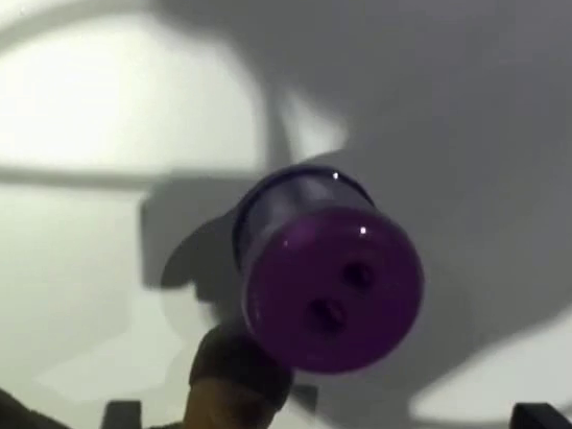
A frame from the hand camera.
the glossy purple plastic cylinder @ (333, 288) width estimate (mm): 42
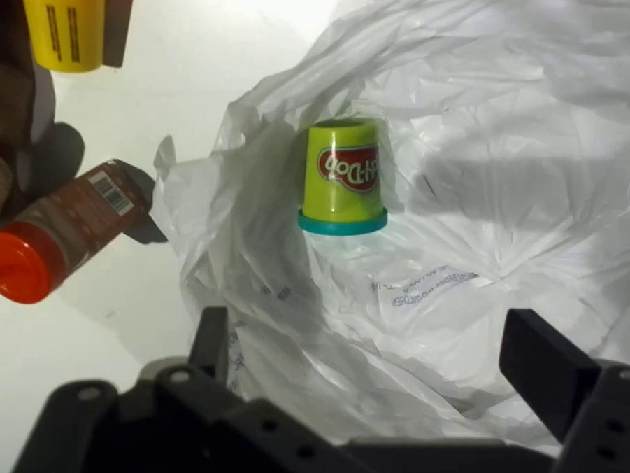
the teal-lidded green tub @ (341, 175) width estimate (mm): 39
